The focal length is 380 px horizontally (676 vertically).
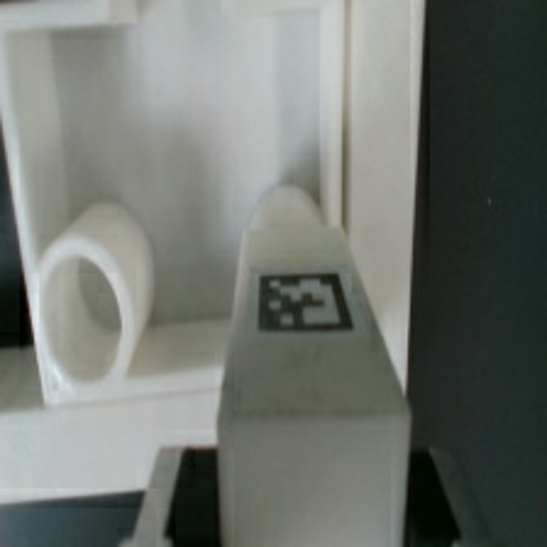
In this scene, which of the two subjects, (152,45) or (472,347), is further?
(472,347)

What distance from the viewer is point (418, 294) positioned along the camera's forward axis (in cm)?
15.7

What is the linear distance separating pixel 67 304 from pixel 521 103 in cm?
17.1

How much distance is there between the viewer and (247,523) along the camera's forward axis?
64 mm

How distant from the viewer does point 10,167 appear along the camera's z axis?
11.7 cm

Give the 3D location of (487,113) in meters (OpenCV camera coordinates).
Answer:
(0.078, -0.033, 0.145)

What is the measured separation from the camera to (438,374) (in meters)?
0.164

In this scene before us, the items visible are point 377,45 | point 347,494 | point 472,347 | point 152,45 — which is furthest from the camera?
point 472,347

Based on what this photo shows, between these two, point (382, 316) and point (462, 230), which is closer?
point (382, 316)

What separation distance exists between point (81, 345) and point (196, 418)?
4.5 cm

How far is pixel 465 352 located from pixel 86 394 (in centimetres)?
14.7

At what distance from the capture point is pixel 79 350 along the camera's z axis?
137mm

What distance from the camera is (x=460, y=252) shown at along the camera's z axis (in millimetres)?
154

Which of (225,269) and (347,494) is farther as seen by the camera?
(225,269)

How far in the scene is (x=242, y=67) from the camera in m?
0.138

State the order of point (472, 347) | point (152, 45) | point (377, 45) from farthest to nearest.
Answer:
point (472, 347), point (152, 45), point (377, 45)

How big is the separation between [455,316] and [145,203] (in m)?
0.126

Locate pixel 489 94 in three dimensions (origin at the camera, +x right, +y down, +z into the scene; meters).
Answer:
(0.079, -0.036, 0.143)

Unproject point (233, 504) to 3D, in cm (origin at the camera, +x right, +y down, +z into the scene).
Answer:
(-0.7, 2.2, 6.4)

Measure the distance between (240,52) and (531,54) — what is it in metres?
0.106

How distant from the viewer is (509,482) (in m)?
0.175

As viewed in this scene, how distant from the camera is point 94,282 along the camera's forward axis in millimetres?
149

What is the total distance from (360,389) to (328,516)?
0.51 inches
